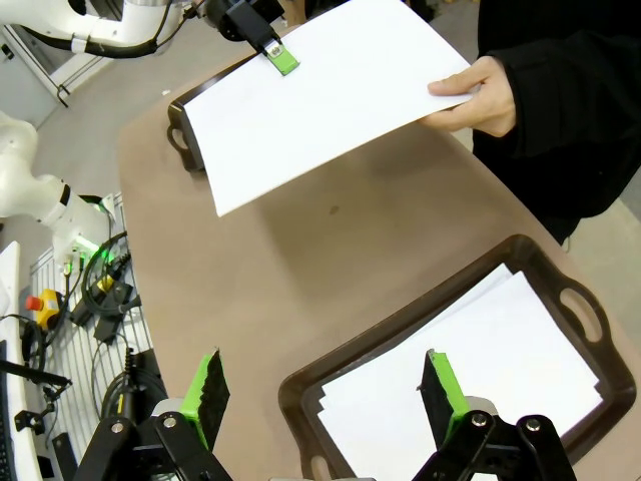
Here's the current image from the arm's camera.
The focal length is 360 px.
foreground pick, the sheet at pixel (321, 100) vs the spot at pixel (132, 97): the sheet at pixel (321, 100)
